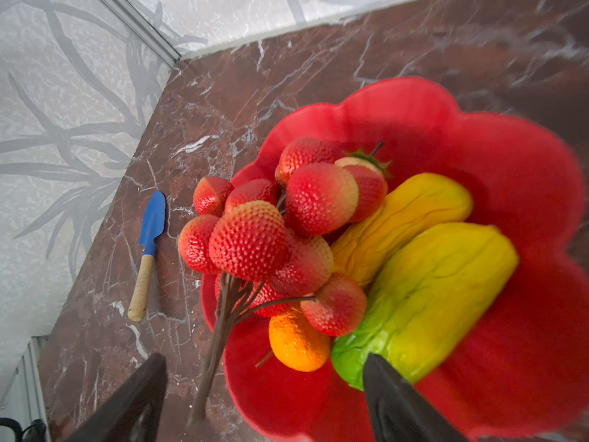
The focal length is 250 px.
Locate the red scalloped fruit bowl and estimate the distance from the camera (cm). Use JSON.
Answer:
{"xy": [491, 153], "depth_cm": 16.6}

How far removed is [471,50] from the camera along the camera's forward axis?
9.24 inches

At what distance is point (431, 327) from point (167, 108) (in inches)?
22.61

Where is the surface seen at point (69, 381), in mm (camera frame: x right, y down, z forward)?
(-396, 264, 386)

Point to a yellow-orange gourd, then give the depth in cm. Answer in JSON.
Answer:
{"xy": [404, 218], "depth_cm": 17.4}

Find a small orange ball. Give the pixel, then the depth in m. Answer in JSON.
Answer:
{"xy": [296, 344], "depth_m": 0.172}

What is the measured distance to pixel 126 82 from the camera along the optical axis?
1.802 feet

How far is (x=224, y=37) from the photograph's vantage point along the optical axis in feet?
1.62

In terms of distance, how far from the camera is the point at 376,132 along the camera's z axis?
219mm

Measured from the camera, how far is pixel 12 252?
1.508 ft

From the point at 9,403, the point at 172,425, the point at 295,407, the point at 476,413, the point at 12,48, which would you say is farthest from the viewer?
the point at 9,403

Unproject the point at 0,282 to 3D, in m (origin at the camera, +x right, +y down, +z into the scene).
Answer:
(-0.632, 0.124, 0.455)

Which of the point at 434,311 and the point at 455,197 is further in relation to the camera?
the point at 455,197

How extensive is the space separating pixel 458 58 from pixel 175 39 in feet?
1.94

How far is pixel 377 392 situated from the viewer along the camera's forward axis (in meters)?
0.09

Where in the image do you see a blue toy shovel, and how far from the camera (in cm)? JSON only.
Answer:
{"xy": [151, 225], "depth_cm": 38.9}

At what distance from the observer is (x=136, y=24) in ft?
1.69

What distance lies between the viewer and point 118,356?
34.0cm

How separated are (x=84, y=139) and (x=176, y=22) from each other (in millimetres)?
318

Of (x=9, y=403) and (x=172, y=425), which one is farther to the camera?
(x=9, y=403)

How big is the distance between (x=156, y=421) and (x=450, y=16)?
13.93 inches
